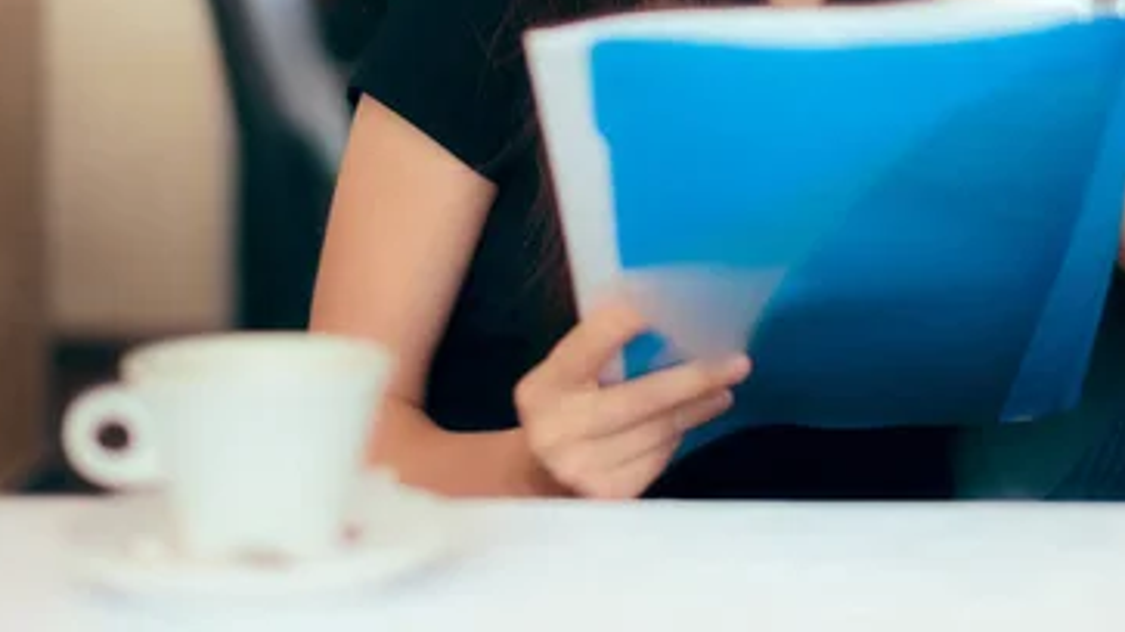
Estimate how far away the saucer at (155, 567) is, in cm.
151.6
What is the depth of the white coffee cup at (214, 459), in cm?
151.8
